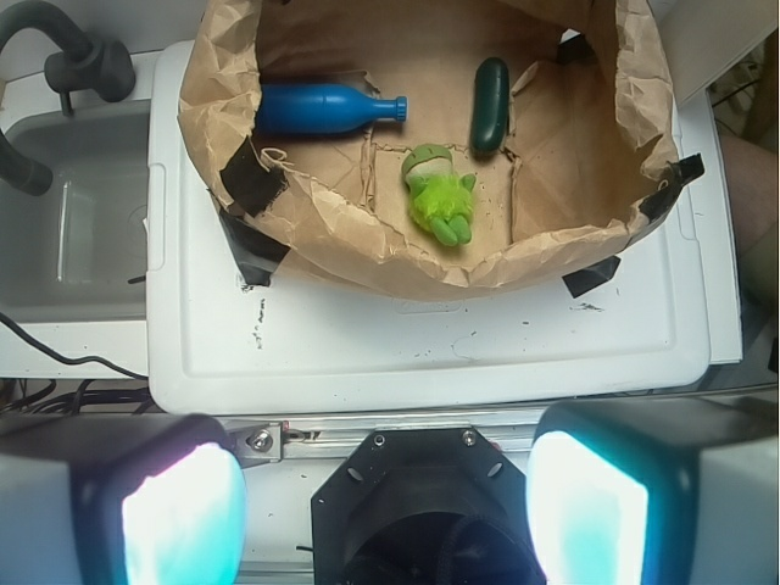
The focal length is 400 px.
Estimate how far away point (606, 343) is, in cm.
28.4
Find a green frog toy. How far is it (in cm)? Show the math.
Location: (443, 200)
Edge pixels: (411, 195), (472, 195)
Apparent size = 472 − 411 = 61 px
True size ≈ 4.2 cm
Depth = focal length × true size ÷ apparent size = 400 × 4.2 ÷ 61 = 27.5 cm
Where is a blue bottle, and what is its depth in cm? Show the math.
Location: (290, 109)
Edge pixels: (331, 84), (331, 133)
Apparent size = 133 − 84 = 49 px
True size ≈ 3.3 cm
Depth = focal length × true size ÷ apparent size = 400 × 3.3 ÷ 49 = 26.9 cm
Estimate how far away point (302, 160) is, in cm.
30.1
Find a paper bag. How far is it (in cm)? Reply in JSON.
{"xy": [580, 182], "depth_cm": 29.4}
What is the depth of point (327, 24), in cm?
27.9
